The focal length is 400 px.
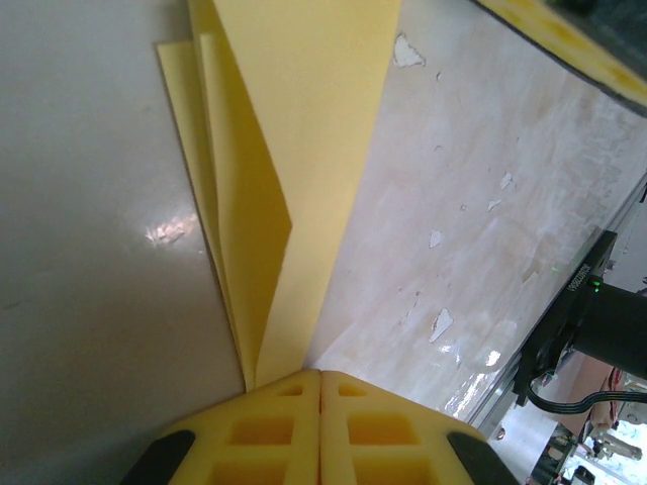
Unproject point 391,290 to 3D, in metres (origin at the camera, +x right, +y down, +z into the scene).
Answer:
(0.020, 0.012, 0.108)

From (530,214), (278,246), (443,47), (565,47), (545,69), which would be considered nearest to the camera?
(565,47)

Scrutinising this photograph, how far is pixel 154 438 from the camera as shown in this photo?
0.066 m

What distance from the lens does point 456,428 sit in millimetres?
66

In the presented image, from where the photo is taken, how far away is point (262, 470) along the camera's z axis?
2.36 inches

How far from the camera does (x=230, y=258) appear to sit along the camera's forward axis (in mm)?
64

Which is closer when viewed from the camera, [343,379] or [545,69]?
[343,379]

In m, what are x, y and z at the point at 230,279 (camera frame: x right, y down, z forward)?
(-0.014, 0.005, 0.065)

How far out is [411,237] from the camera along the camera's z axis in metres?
0.107

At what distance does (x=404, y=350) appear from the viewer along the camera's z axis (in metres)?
0.128

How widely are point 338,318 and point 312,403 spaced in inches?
0.94

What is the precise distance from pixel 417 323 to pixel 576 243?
0.228 metres

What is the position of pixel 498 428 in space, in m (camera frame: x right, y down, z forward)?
(0.138, 0.138, 0.298)

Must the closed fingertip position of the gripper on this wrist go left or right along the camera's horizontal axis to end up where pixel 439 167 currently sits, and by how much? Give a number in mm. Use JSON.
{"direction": "right", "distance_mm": 31}

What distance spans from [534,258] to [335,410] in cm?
18.1

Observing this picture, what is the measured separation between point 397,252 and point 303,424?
52mm

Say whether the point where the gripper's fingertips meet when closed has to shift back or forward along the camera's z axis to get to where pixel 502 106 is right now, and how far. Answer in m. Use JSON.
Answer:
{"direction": "forward", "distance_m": 0.027}

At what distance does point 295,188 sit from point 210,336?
2.9cm

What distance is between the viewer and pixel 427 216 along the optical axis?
10.9 cm

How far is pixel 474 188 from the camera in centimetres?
12.5

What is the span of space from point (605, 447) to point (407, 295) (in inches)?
155.77

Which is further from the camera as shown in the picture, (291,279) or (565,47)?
(291,279)

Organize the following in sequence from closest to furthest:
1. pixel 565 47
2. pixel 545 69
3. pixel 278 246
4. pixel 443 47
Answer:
1. pixel 565 47
2. pixel 278 246
3. pixel 443 47
4. pixel 545 69

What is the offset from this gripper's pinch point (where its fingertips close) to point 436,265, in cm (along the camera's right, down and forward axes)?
(3.6, -2.8, 3.0)

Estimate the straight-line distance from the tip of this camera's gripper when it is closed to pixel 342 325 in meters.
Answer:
0.016

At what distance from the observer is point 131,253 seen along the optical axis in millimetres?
53
